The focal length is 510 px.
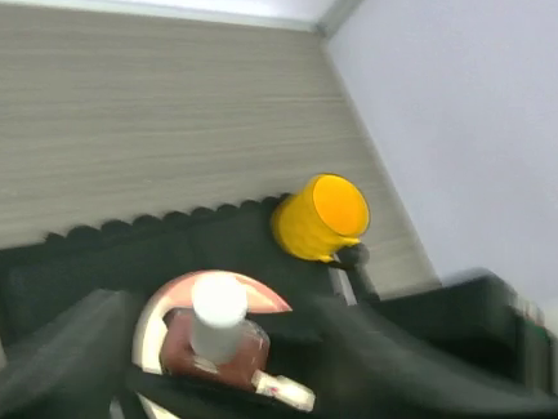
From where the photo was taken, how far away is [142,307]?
0.520 metres

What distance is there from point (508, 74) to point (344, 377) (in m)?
0.737

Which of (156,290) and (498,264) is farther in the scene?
(498,264)

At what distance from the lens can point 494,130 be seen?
2.502 feet

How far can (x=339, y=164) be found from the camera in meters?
0.810

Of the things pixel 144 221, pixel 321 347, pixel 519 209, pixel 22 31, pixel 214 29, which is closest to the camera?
pixel 321 347

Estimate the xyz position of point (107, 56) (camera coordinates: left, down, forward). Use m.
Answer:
(0.227, -0.202, 0.665)

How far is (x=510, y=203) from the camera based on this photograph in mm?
751

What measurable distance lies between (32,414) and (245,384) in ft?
0.344

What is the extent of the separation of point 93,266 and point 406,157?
1.858ft

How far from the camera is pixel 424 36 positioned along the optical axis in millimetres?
837

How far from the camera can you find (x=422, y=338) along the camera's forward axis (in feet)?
0.507

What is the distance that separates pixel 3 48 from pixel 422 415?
662 millimetres

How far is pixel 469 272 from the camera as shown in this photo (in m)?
0.806

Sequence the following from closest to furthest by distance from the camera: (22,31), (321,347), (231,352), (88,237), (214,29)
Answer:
(321,347) < (231,352) < (88,237) < (22,31) < (214,29)

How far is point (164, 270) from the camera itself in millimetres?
554

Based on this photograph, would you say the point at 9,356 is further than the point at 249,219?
No

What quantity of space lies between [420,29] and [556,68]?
0.223 metres

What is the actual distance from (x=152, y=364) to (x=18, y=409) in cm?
45.2

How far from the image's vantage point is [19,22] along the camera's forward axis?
0.617 meters

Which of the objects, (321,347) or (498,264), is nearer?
(321,347)

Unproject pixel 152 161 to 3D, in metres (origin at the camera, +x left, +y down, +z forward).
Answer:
(0.157, -0.059, 0.623)

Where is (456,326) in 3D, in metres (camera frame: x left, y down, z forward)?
(-0.052, 0.034, 0.150)
